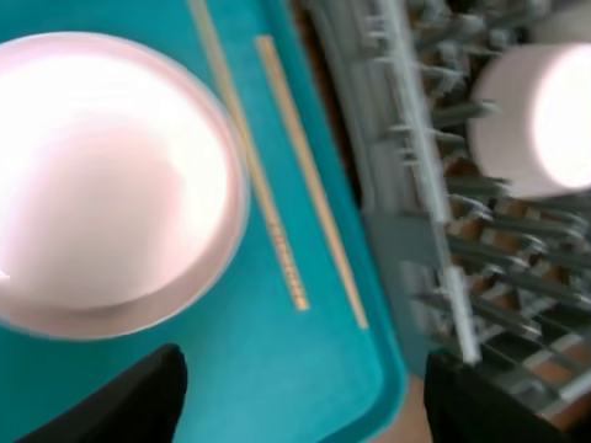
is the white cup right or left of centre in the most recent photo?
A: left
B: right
B
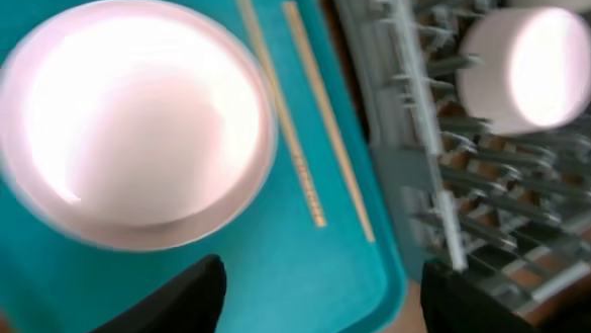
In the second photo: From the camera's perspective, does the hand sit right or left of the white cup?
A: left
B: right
A
